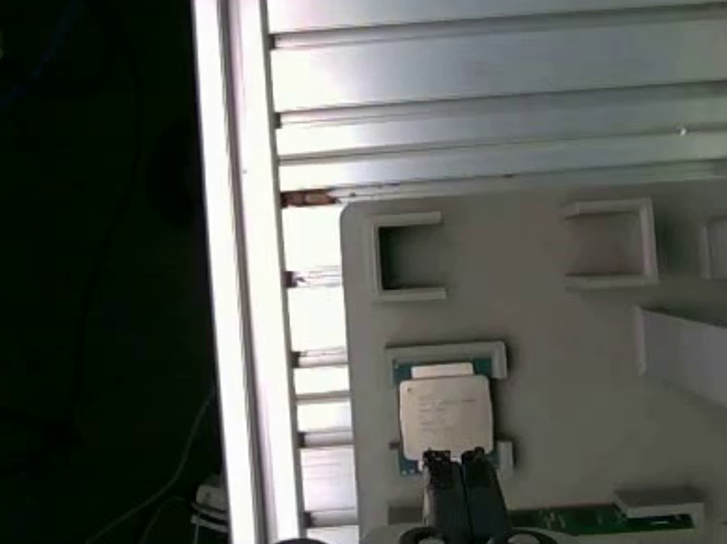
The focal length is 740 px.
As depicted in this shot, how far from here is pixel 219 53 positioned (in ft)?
1.208

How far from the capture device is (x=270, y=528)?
0.379 metres

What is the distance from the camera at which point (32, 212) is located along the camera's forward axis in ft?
3.976

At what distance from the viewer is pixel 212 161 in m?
0.371

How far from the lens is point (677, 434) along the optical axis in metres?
0.361

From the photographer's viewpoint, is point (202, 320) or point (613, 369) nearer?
point (613, 369)

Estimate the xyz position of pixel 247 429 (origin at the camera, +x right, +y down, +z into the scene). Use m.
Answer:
(-0.057, 0.077, 0.374)

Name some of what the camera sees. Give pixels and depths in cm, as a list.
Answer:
- cpu (447, 417): 35.0 cm
- grey holder plate (550, 326): 36.1 cm

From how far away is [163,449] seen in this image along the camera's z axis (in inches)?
48.13

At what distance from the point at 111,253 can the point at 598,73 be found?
3.283 ft

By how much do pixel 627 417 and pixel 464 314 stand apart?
0.094 m

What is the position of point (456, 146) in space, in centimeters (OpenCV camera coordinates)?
(4.7, -6.3, 36.7)

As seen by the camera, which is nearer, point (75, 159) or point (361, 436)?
point (361, 436)

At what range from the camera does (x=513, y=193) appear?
360 mm

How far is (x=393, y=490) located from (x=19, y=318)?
1028mm

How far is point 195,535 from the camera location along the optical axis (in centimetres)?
122.4

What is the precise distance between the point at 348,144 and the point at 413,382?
121 millimetres
